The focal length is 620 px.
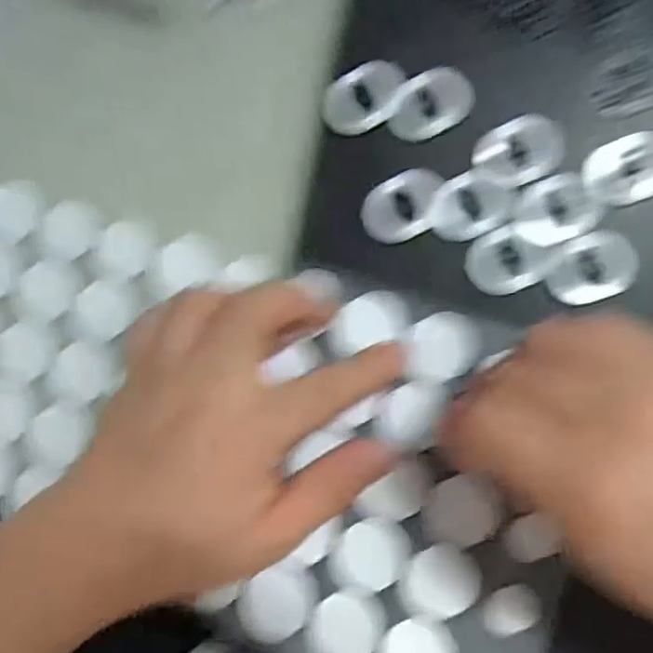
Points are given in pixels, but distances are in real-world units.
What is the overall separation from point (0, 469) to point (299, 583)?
0.151 m

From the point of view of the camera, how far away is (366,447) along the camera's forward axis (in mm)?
261

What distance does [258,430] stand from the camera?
0.781ft

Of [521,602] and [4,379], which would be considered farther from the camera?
[4,379]

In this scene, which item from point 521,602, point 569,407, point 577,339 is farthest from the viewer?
point 521,602

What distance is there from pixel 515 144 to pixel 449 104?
0.035 meters

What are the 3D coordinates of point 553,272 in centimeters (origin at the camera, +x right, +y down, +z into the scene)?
(9.8, -2.3, 26.7)

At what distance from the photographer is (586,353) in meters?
0.207

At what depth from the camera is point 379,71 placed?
0.933ft

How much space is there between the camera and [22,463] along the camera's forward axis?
0.294 meters

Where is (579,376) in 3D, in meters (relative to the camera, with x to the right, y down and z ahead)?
(0.080, 0.016, 0.198)

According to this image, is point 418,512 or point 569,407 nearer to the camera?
point 569,407

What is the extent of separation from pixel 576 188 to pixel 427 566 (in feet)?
0.570

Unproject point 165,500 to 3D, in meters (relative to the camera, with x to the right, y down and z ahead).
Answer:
(-0.062, 0.067, 0.239)

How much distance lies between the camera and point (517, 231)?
271 mm

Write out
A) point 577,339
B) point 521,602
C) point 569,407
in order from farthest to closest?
point 521,602, point 577,339, point 569,407

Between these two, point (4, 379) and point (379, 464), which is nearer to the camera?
point (379, 464)

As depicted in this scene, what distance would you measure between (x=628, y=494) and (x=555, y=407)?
0.031 metres

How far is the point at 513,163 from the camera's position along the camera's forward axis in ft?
0.896

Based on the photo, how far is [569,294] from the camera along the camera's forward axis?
0.866 ft

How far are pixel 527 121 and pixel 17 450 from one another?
0.280 m

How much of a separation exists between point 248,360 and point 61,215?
5.42 inches

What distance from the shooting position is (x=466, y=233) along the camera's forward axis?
27.5cm
